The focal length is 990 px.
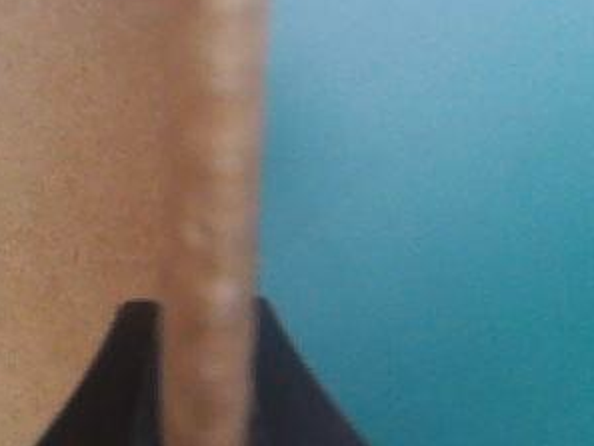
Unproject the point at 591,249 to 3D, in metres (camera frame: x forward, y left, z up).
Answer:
(0.246, -0.068, -0.005)

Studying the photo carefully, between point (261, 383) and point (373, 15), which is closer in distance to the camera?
point (261, 383)

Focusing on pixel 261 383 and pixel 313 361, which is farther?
pixel 313 361

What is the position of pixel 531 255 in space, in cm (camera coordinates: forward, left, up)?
(24.4, -5.4, -0.7)

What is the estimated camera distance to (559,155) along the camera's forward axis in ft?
0.784

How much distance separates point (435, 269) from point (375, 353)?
25 millimetres

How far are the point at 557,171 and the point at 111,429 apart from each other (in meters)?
0.172

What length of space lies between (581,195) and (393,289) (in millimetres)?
49

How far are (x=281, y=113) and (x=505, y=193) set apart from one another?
0.056 meters

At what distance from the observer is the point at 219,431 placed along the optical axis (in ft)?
0.328

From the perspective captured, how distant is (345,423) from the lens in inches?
3.69

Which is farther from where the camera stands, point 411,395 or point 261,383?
point 411,395

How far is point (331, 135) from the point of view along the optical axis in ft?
0.754

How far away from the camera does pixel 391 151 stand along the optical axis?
9.17 inches

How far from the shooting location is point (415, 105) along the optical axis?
0.231 metres

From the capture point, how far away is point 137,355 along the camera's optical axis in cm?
10.3

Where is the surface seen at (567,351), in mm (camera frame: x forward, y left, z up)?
(252, -63, -30)

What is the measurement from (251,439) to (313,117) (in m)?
0.146

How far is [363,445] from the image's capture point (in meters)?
0.090

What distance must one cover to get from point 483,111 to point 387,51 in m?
0.027

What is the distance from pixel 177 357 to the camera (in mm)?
104
